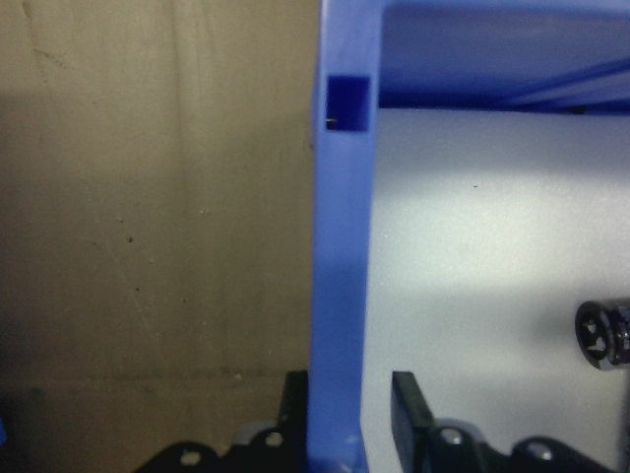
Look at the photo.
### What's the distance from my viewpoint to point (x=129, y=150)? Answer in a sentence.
It's about 8.3 inches away.

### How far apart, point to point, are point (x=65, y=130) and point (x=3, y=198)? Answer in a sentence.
It's about 1.7 inches.

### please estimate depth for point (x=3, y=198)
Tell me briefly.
8.3 inches.

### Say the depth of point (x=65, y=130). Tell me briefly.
8.2 inches, roughly.

